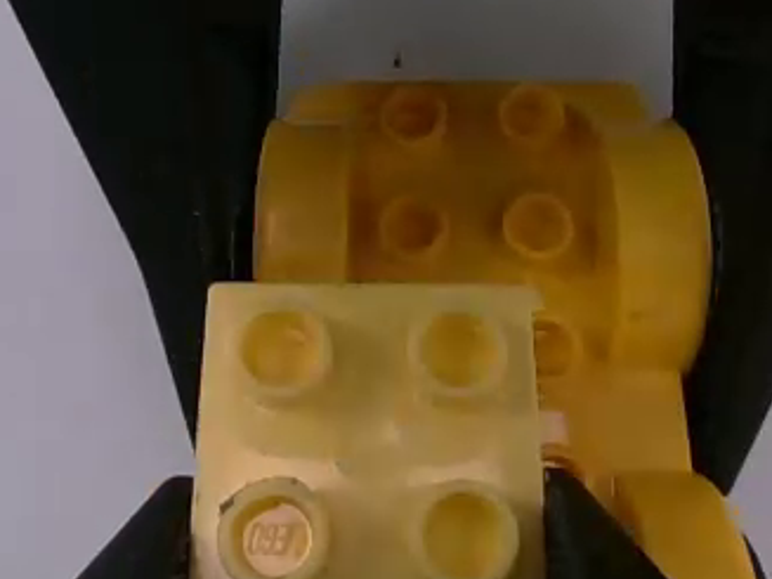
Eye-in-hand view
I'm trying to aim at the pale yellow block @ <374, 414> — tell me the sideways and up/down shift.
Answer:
Right: 0.1 centimetres, up: 1.6 centimetres
